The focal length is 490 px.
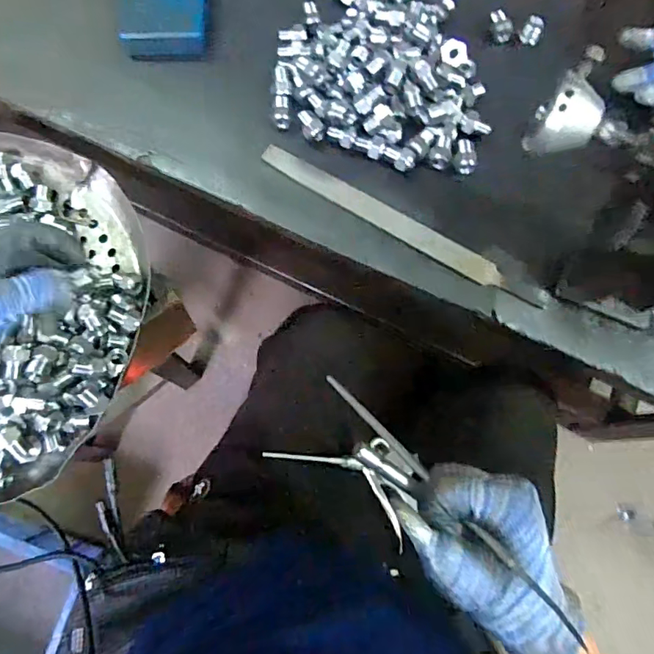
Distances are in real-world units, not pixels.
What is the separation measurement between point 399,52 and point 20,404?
0.492m

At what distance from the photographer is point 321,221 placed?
480 millimetres

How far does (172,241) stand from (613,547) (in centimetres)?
111.2

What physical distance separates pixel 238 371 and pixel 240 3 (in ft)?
2.269

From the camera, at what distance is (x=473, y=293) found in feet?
1.542

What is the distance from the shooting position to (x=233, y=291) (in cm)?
107.4

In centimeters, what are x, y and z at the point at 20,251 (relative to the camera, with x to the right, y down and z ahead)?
(-20.4, -5.1, 29.9)

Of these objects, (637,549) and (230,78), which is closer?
(230,78)

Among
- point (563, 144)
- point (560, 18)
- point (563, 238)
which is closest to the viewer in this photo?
point (563, 144)

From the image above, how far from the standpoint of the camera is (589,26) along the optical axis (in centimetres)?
59.2

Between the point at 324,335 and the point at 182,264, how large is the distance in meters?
0.568

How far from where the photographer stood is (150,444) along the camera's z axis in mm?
960

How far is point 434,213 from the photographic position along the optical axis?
1.595 ft

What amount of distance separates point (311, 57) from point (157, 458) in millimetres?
791

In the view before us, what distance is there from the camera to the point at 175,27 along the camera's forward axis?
476 mm

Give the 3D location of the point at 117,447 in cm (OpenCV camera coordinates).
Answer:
(-41.2, 22.8, 93.6)

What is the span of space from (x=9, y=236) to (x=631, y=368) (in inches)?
20.42

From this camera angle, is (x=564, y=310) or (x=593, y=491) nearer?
(x=564, y=310)

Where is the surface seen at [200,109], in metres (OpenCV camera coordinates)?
(-0.142, -0.242, 0.507)

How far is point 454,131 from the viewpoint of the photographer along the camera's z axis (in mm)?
488

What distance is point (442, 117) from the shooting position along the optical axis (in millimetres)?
480

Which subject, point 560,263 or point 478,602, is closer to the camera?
point 478,602

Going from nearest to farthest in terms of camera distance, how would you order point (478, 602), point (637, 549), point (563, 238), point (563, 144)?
point (478, 602) → point (563, 144) → point (563, 238) → point (637, 549)
